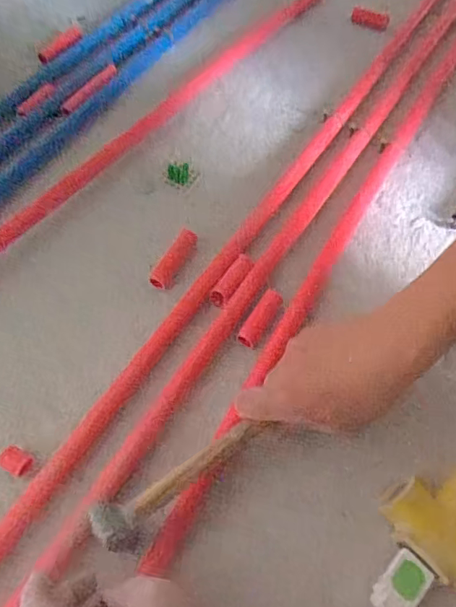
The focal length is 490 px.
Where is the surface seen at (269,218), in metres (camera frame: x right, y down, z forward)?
(0.046, -0.095, 0.549)

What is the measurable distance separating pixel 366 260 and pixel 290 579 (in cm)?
32.2

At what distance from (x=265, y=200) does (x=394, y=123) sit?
0.215 metres

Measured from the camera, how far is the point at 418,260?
1.779 ft

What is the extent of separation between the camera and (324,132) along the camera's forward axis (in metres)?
0.616

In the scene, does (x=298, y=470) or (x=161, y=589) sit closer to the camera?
(x=161, y=589)

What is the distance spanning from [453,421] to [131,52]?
2.119 feet

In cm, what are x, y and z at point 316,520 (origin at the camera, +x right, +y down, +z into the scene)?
(7.6, 18.5, 42.0)

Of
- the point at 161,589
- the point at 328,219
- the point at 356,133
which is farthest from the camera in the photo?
the point at 356,133

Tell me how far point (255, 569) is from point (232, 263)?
11.08 inches

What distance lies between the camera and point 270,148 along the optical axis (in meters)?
0.620

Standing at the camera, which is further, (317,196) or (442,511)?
(317,196)

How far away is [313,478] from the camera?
0.431 m

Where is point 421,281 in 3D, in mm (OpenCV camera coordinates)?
(148, -17, 373)

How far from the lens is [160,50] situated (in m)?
0.707

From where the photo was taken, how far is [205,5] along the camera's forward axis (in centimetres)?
86.3

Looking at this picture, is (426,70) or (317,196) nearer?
(317,196)

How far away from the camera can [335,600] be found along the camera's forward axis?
0.391 metres

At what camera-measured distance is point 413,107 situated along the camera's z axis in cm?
63.5

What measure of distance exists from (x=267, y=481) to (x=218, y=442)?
70 millimetres

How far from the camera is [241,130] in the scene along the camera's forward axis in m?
0.616

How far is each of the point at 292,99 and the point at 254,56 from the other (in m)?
0.103

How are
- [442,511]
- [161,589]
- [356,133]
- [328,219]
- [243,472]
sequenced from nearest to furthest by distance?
[161,589], [442,511], [243,472], [328,219], [356,133]
